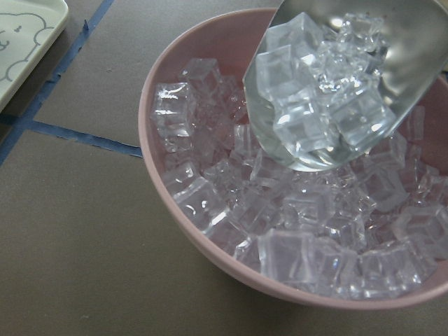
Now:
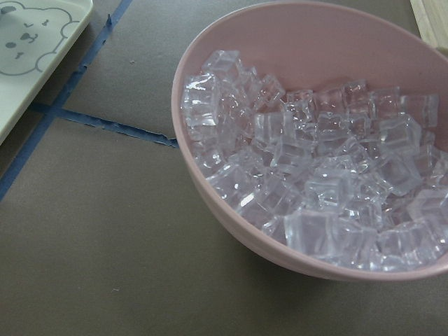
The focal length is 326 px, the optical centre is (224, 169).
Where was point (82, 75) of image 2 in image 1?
[55, 84]
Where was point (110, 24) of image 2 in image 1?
[86, 30]
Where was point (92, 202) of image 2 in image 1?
[62, 221]
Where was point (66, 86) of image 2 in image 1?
[38, 96]
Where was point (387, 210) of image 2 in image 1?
[371, 227]
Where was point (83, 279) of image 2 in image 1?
[50, 306]
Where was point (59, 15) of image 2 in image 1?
[32, 20]
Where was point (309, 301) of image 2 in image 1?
[291, 324]
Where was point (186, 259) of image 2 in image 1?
[161, 281]
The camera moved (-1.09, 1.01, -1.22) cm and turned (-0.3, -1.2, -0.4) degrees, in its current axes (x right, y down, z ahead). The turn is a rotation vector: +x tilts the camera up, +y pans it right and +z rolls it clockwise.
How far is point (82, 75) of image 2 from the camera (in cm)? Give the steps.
Match in image 1: (55, 84)
Lens distortion: small
Corrected for the turn = (55, 84) rotated by (0.3, 1.2, 0.4) degrees = (64, 82)
Disparity in x = 64 − 82 = -18 px
Pixels from centre = 64 − 224 = -160 px
Depth = (focal length × move right − pixels from centre × move ahead) / disparity = (326 × (-1.09) − (-160) × (-1.22)) / (-18) = (-355.34 − 195.2) / (-18) = -550.54 / (-18) = 30.6 cm
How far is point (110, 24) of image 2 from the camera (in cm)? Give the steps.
Match in image 1: (86, 30)
Lens distortion: small
Corrected for the turn = (86, 30) rotated by (0.3, 1.2, 0.4) degrees = (95, 28)
Disparity in x = 95 − 110 = -15 px
Pixels from centre = 95 − 224 = -129 px
Depth = (focal length × move right − pixels from centre × move ahead) / disparity = (326 × (-1.09) − (-129) × (-1.22)) / (-15) = (-355.34 − 157.38) / (-15) = -512.72 / (-15) = 34.2 cm
